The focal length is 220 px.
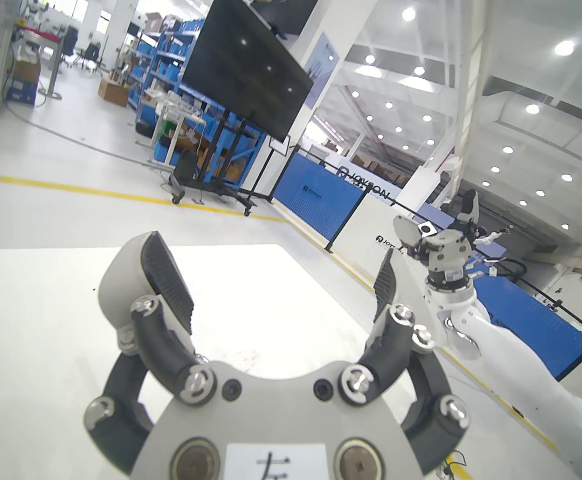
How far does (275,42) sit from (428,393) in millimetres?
2658

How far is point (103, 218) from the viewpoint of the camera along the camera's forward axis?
1.46 meters

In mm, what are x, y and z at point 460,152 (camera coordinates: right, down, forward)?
(4137, -2027, 4838)

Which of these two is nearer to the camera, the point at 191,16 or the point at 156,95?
the point at 156,95

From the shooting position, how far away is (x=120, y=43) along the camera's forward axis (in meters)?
4.63

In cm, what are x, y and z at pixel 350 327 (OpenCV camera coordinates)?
(19.1, 24.7, 61.2)

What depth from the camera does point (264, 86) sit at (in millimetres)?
2146

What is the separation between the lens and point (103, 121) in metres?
3.06

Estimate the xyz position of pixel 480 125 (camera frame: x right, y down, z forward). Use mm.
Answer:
(4165, -2419, 4267)

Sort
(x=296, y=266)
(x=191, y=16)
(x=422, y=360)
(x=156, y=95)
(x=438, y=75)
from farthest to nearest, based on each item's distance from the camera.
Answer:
(x=191, y=16), (x=438, y=75), (x=156, y=95), (x=296, y=266), (x=422, y=360)

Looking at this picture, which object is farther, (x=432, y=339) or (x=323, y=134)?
(x=323, y=134)

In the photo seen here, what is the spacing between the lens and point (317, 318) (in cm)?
55.7

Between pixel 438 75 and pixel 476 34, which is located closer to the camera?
pixel 476 34

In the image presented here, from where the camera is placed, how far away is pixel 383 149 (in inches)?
245.51

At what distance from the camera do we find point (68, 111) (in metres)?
2.65

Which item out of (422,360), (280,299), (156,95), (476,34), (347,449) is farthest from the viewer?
(476,34)

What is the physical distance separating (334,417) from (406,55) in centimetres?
562.2

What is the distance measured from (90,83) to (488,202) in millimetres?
9789

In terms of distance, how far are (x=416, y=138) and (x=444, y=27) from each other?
2.62 meters

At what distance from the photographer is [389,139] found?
19.528ft

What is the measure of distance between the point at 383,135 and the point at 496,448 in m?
6.58

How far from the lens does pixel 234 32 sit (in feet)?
5.60

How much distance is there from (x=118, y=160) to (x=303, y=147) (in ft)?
8.67
